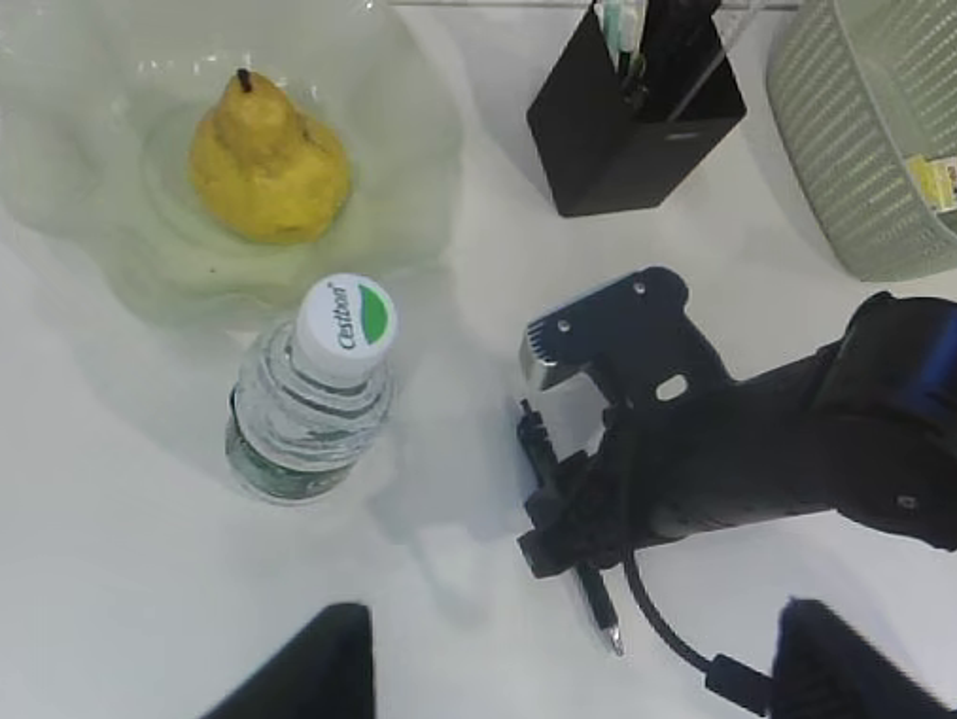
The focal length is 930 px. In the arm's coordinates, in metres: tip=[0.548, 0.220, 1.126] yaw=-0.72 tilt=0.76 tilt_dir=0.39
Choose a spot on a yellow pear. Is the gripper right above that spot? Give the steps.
Yellow pear: at (269, 171)
Where the gripper would land: (269, 699)
Offset right in the image ≈ -0.029 m
Offset up in the image ≈ 0.236 m
Image right, in the arm's axes = (cos(yaw), sin(yaw)) = (cos(-0.72), sin(-0.72)) = (0.752, -0.659)
Image up, in the arm's axes = (-sin(yaw), cos(yaw)) = (0.659, 0.752)
Move = offset right * image right + offset up * image up = -0.029 * (0.752, -0.659) + 0.236 * (0.659, 0.752) = (0.134, 0.197) m
Target = tip + move = (0.548, 0.220) + (0.134, 0.197) = (0.682, 0.417) m
Distance to move = sqrt(0.134^2 + 0.197^2) = 0.238 m
Lined up (within 0.02 m)? 0.238 >= 0.02, so no
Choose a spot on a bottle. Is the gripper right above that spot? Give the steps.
Bottle: at (313, 396)
Where the gripper would land: (269, 699)
Offset right in the image ≈ -0.011 m, after correcting for the viewing angle (in raw pixels, the point is right of the landing spot)
Offset up in the image ≈ 0.102 m
Image right, in the arm's axes = (cos(yaw), sin(yaw)) = (cos(-0.72), sin(-0.72)) = (0.752, -0.659)
Image up, in the arm's axes = (-sin(yaw), cos(yaw)) = (0.659, 0.752)
Move = offset right * image right + offset up * image up = -0.011 * (0.752, -0.659) + 0.102 * (0.659, 0.752) = (0.059, 0.084) m
Target = tip + move = (0.548, 0.220) + (0.059, 0.084) = (0.607, 0.304) m
Distance to move = sqrt(0.059^2 + 0.084^2) = 0.103 m
Lined up (within 0.02 m)? 0.103 >= 0.02, so no
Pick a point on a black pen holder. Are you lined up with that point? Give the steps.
Black pen holder: at (609, 159)
Where the gripper would land: (269, 699)
Offset right in the image ≈ 0.145 m
Offset up in the image ≈ 0.285 m
Image right, in the arm's axes = (cos(yaw), sin(yaw)) = (cos(-0.72), sin(-0.72)) = (0.752, -0.659)
Image up, in the arm's axes = (-sin(yaw), cos(yaw)) = (0.659, 0.752)
Move = offset right * image right + offset up * image up = 0.145 * (0.752, -0.659) + 0.285 * (0.659, 0.752) = (0.297, 0.119) m
Target = tip + move = (0.548, 0.220) + (0.297, 0.119) = (0.845, 0.339) m
Distance to move = sqrt(0.297^2 + 0.119^2) = 0.320 m
Lined up (within 0.02 m)? 0.320 >= 0.02, so no
